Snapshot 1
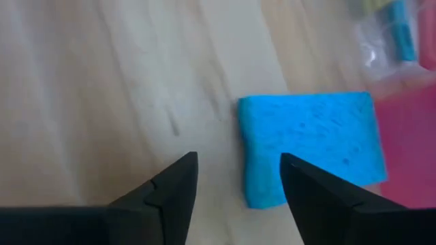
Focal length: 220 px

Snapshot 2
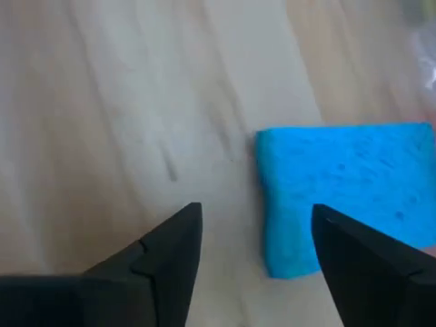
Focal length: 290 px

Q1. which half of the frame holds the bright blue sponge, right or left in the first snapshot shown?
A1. Right

